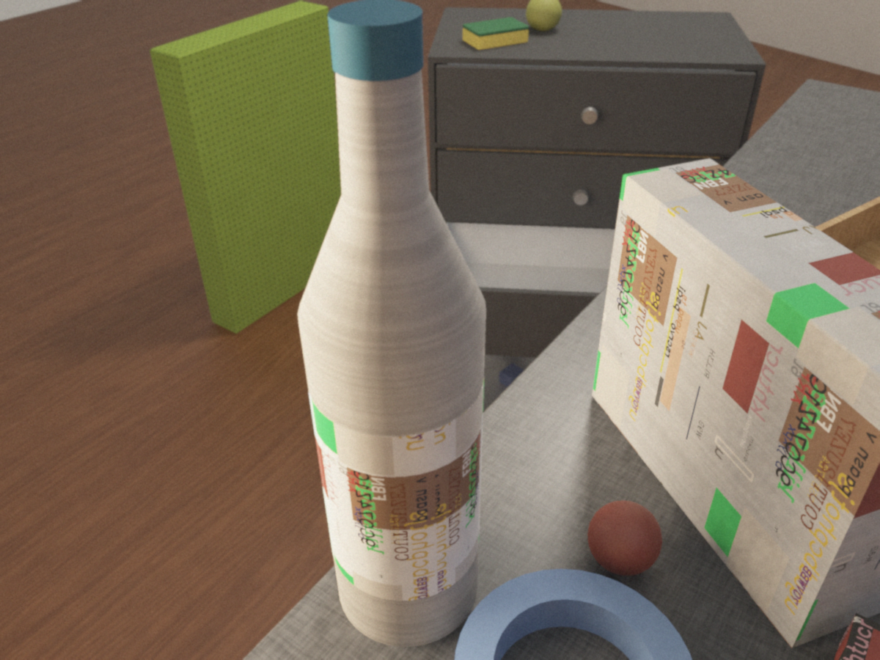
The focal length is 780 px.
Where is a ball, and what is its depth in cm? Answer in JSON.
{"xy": [625, 537], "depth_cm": 40.9}
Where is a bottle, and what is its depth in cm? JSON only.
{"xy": [394, 350], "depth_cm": 28.6}
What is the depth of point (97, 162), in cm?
280.8
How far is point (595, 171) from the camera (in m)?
1.396
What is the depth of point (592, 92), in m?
1.312
